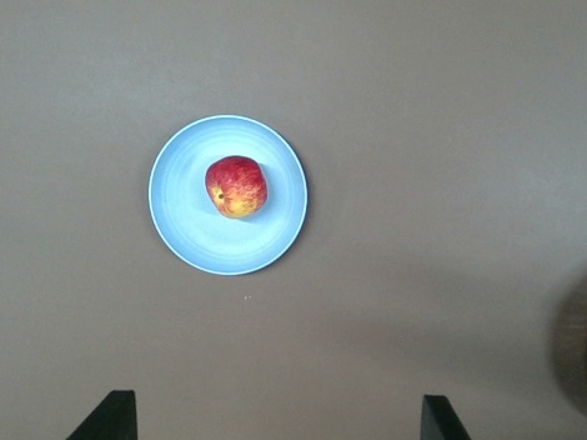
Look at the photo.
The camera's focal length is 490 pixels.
Query: How broad is the apple? Reply in plain English.
Result: Side to side, the width of the apple is about 6.7 cm.
Query: Would you mind estimating how wide the blue plate is? Reply in plain English.
Result: The estimated width of the blue plate is 20.1 cm.
Query: Please compute the straight-line distance between the blue plate @ column 206, row 235 and the apple @ column 236, row 186. Reply in plain English.
Result: From the blue plate to the apple it is 10.5 cm.
